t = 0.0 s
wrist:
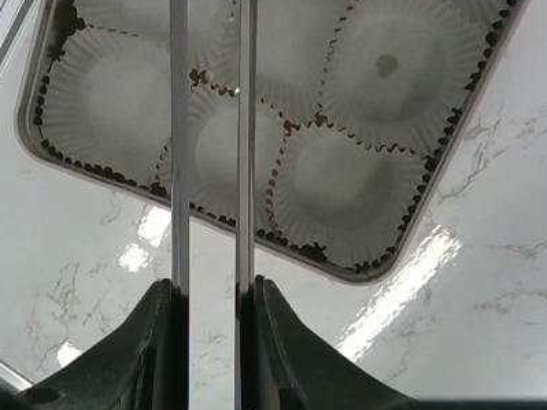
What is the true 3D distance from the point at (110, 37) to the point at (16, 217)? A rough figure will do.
Around 0.13 meters.
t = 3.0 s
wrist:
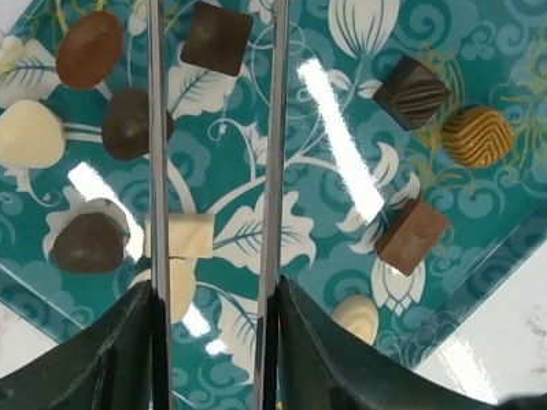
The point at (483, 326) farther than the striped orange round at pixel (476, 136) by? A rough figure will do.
By about 0.05 meters.
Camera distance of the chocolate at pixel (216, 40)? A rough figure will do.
0.24 meters or so.
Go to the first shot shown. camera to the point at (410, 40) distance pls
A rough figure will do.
About 0.24 meters from the camera.
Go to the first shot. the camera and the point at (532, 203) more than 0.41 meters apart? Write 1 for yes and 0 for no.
0
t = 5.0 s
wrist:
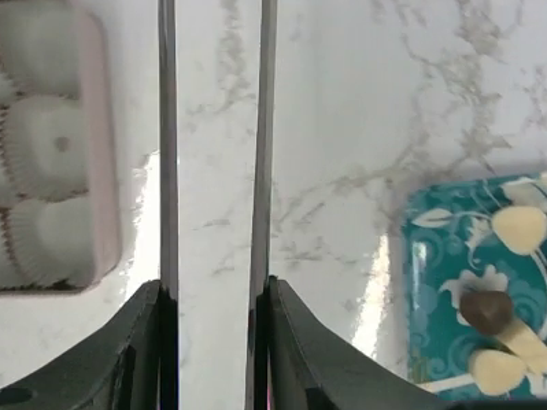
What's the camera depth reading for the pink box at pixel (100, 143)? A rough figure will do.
Roughly 0.32 meters.
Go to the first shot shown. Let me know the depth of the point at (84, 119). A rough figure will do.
Roughly 0.25 meters from the viewpoint.
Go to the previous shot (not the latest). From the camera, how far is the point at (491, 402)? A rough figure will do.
0.33 meters or so.
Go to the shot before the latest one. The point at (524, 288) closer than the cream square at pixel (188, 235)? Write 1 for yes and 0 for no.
0
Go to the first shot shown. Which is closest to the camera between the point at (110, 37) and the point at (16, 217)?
Going with the point at (110, 37).
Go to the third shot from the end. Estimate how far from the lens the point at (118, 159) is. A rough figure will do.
Looks like 0.25 meters.
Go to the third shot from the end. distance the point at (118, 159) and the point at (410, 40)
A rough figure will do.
Somewhere around 0.14 meters.
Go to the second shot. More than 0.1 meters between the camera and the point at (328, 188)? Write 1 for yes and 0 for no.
1
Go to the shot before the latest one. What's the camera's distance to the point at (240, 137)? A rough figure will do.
About 0.27 meters from the camera.
